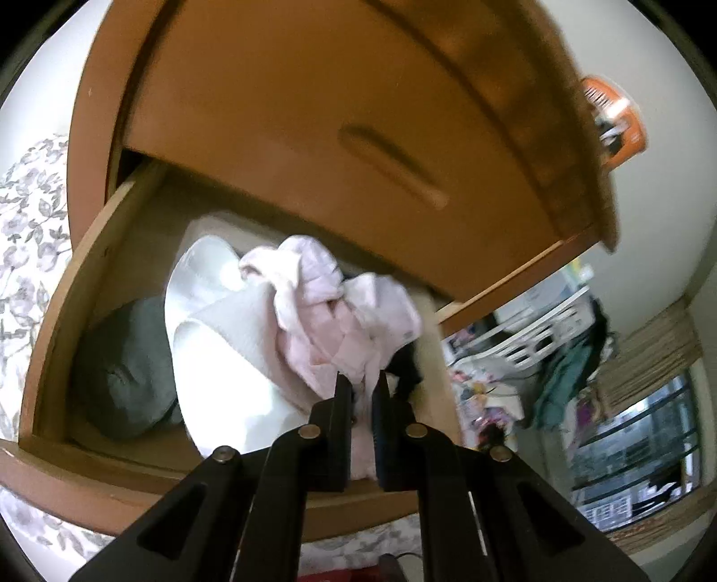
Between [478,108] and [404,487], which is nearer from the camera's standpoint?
[404,487]

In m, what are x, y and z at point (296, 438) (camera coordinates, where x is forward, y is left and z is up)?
(0.074, 0.018, -0.039)

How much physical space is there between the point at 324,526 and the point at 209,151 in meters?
0.222

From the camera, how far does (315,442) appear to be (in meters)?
0.073

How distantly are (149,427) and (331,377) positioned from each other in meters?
0.126

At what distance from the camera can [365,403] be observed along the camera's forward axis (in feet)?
0.370

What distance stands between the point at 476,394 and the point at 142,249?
832 millimetres

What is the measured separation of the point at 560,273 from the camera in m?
0.587

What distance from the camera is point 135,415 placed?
0.394 ft

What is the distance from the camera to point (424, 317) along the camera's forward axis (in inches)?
13.59

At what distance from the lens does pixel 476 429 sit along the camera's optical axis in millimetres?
718

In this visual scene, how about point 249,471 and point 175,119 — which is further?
point 175,119

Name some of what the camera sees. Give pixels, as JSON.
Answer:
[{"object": "open drawer", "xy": [58, 323]}]

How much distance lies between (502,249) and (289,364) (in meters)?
0.229

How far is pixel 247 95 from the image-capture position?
111mm

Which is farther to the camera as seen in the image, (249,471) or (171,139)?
(171,139)

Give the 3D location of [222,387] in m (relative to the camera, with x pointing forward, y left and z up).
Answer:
(0.118, 0.065, -0.039)

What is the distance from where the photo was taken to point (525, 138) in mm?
142
